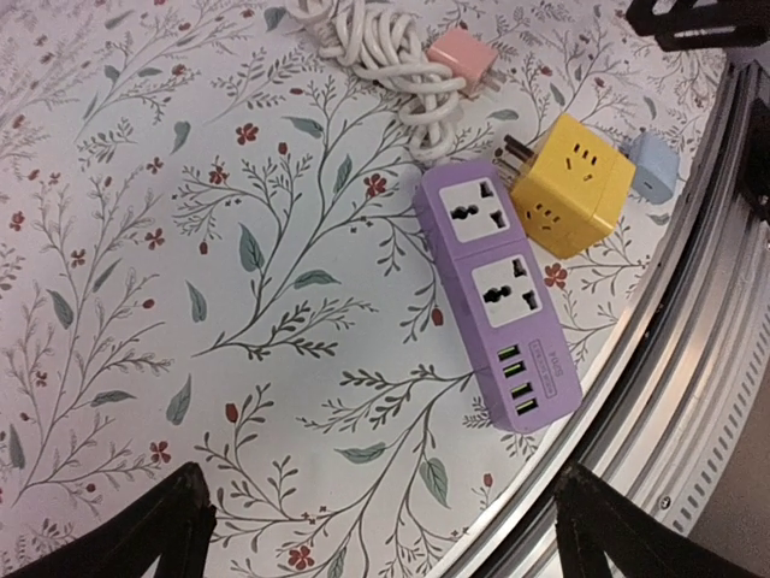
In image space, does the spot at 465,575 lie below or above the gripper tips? In the picture, the spot at 465,575 is below the gripper tips.
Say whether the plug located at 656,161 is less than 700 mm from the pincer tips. yep
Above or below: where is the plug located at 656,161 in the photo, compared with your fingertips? In the photo, the plug located at 656,161 is above the fingertips.
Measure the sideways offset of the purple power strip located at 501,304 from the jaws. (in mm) Close to 64 mm to the right.
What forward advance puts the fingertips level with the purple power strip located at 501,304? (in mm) Estimated 129 mm.
